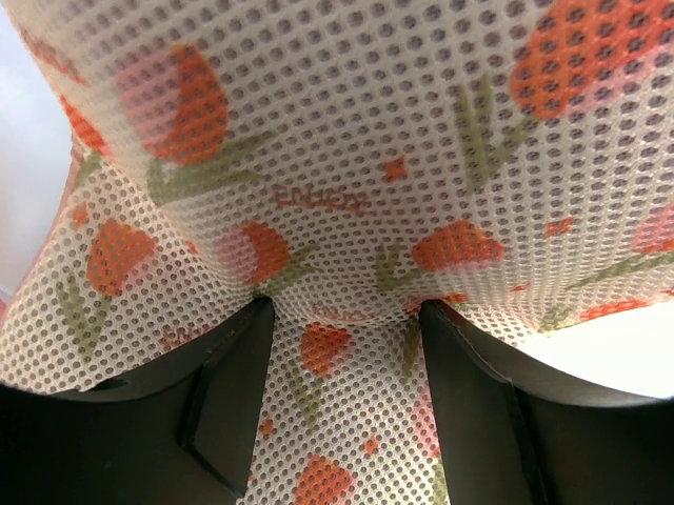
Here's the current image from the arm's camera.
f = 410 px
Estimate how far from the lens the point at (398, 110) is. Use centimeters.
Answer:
8.1 centimeters
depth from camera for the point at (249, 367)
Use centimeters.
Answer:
11.3 centimeters
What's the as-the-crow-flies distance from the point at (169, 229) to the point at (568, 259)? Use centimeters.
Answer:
11.6 centimeters
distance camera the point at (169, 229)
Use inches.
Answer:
5.0 inches
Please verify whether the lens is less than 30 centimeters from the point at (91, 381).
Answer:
yep
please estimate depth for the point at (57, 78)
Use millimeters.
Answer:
88 millimeters
